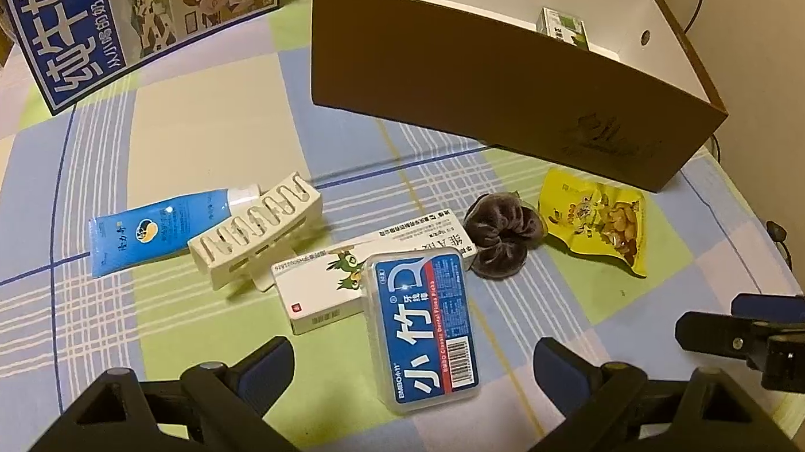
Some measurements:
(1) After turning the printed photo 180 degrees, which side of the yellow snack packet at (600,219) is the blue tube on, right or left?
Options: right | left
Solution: right
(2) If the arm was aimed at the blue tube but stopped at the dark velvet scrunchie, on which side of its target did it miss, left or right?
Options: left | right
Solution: right
